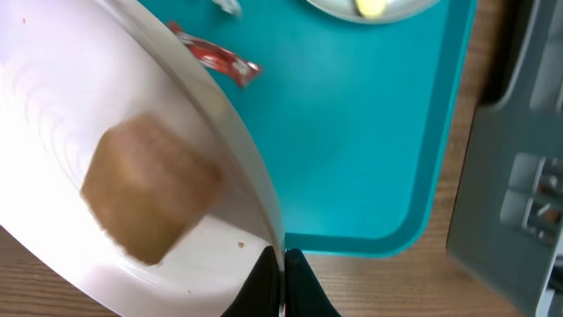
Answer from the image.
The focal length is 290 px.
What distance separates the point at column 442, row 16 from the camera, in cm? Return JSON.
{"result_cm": 25.1}
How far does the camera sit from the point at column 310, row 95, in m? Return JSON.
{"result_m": 0.264}
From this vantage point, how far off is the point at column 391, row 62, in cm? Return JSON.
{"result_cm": 25.9}
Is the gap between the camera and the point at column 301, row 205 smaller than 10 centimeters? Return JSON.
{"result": false}
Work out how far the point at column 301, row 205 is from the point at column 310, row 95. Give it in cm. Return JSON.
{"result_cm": 10.8}
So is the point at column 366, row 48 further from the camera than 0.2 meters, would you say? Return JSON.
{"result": true}
